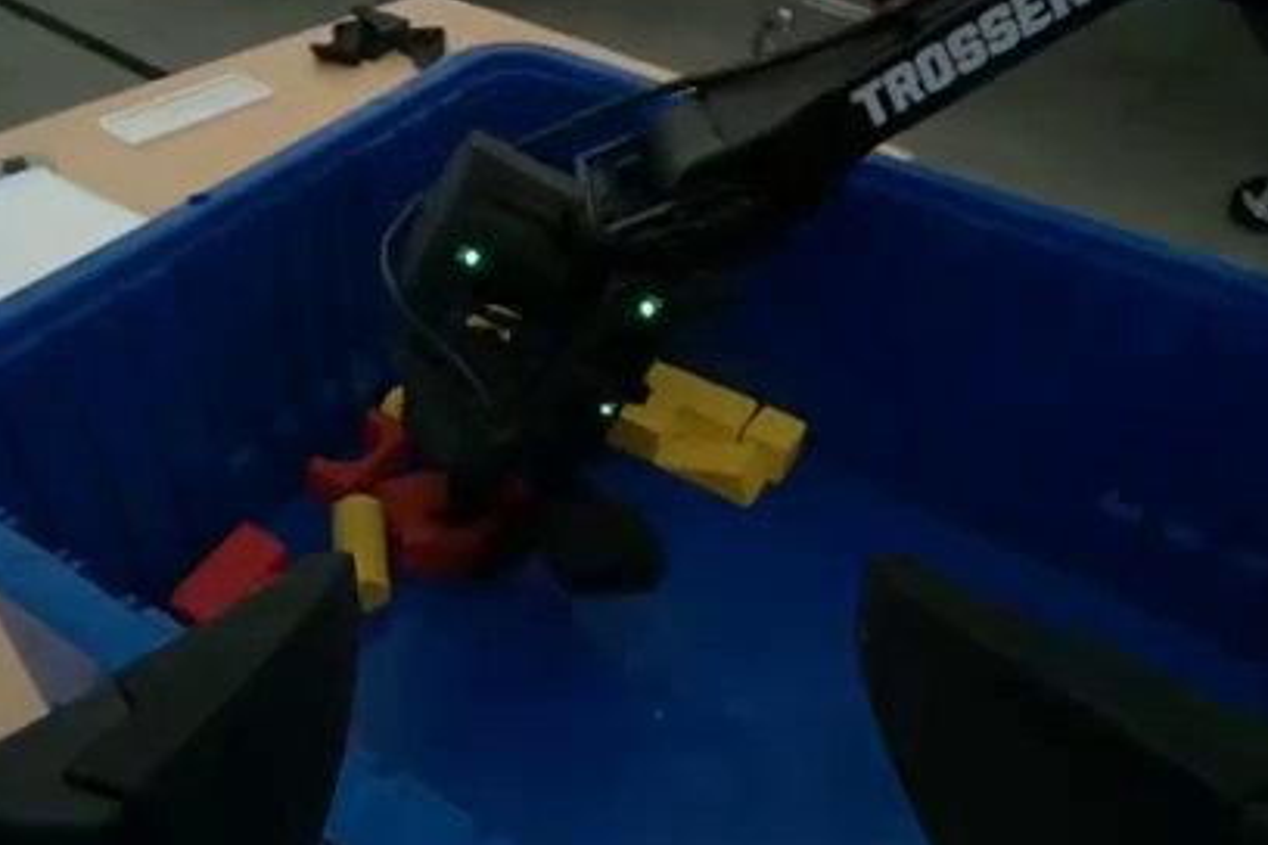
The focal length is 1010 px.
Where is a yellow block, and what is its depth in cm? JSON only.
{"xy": [358, 511], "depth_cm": 55.5}
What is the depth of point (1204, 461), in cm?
48.2
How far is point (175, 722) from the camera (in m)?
0.067
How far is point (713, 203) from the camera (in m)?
0.412
